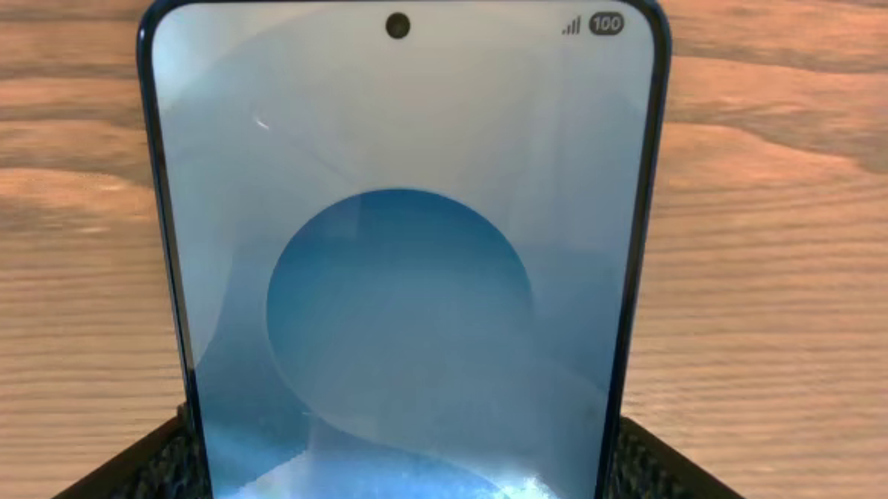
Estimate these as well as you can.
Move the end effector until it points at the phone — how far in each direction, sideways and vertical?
0.1 centimetres right, 5.7 centimetres up.
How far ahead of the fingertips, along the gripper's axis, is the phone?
About 0.6 centimetres.
